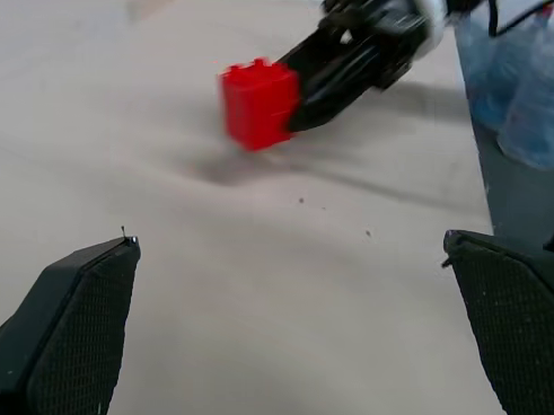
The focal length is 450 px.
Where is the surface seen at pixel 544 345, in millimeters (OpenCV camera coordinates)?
(42, 22, 70)

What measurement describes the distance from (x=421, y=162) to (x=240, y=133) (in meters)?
0.119

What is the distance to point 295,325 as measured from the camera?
0.600ft

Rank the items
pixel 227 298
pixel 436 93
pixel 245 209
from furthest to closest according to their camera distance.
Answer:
pixel 436 93 > pixel 245 209 > pixel 227 298

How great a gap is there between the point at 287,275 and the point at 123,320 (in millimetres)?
124

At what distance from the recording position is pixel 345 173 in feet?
0.904

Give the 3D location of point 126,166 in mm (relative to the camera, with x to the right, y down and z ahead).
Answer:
(-93, -26, 273)

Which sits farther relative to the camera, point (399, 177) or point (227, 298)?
point (399, 177)

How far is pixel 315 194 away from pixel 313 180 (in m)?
0.014

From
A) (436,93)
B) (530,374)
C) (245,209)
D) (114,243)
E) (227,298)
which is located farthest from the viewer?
(436,93)

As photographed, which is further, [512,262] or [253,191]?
[253,191]

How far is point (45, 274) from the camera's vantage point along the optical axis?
0.239 ft

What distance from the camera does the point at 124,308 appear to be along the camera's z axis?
88 millimetres

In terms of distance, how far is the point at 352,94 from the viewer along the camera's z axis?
0.864 feet

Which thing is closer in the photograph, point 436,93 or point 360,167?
point 360,167

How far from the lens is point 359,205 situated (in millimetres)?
251

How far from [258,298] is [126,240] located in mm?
105

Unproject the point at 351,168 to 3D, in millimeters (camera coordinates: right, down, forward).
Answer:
(46, -24, 279)

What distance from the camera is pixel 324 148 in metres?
0.297

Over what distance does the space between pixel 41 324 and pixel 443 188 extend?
246 millimetres

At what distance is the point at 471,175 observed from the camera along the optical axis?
28.1 centimetres

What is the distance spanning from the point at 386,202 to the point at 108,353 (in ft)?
0.663

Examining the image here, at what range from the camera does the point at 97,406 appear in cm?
7.1
